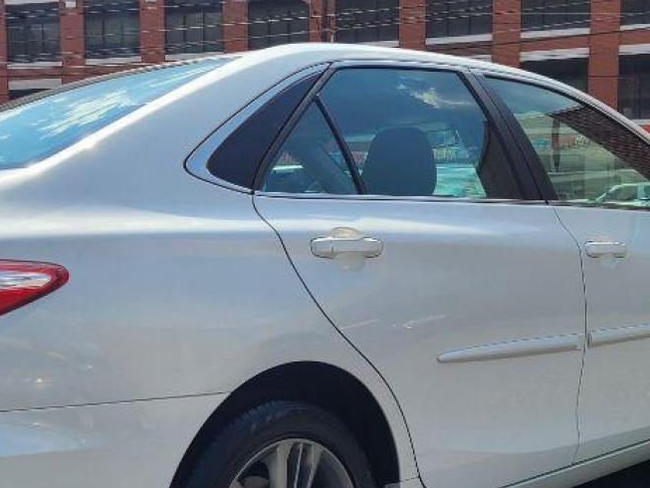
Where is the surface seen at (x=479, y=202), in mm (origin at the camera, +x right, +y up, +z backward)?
(456, 118, -3231)

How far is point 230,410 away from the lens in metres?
2.39

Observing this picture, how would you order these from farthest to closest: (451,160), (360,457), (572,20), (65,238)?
(572,20)
(451,160)
(360,457)
(65,238)

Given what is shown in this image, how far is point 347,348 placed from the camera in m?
2.60

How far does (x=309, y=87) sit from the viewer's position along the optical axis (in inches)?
115

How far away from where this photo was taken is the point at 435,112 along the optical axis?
11.0 feet

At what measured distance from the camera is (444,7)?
44.3 metres

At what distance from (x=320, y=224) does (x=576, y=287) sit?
3.69 feet

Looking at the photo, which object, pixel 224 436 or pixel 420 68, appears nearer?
pixel 224 436

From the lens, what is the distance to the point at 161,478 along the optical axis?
2.18 m

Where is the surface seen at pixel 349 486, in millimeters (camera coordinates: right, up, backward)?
(66, -631, -2663)

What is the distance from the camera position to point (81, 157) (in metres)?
2.36

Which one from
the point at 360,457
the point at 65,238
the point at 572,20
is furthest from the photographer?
the point at 572,20

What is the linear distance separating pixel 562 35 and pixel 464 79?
41949 mm

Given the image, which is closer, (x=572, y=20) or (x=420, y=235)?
(x=420, y=235)

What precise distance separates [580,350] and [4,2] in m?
46.3

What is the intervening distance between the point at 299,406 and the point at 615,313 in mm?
1489

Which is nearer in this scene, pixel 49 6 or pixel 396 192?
pixel 396 192

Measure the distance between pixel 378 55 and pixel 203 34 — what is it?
43074 mm

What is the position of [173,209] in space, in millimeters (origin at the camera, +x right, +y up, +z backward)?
(-351, 81, -2383)

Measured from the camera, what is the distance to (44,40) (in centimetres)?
4570

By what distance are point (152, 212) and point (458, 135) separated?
1.35 metres

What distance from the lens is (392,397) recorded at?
108 inches
